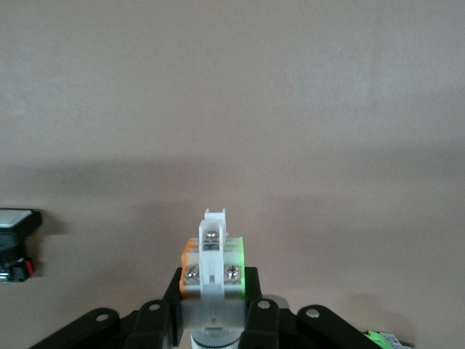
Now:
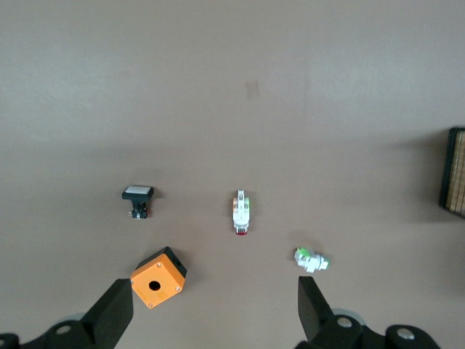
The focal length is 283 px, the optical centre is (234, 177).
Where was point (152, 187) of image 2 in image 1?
[36, 211]
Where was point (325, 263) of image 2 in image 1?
out of view
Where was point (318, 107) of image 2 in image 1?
[410, 12]
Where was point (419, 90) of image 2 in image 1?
out of view
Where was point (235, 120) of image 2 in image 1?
[217, 47]
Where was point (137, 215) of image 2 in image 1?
[2, 276]
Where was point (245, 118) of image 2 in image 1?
[242, 41]
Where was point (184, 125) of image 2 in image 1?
[98, 63]
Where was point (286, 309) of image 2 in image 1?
out of view
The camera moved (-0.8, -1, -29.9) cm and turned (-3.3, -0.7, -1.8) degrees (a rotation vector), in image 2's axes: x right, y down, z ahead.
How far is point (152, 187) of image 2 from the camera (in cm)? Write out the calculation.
Same point in image 1: (36, 211)
Lens distortion: small
Without the rotation = (36, 211) rotated by (3.3, 0.7, 1.8) degrees = (41, 188)
Disparity in x = 41 - 152 = -111 px
Pixels from centre = 41 - 234 = -193 px
Depth = (focal length * move right - pixels from centre * move ahead) / disparity = (283 * (-0.8) - (-193) * (-29.9)) / (-111) = (-226.4 - 5770.7) / (-111) = -5997.1 / (-111) = 54.0 cm
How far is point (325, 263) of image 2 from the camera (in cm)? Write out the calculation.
Same point in image 1: out of view, so can't triangulate
Depth by eye: about 54.9 cm
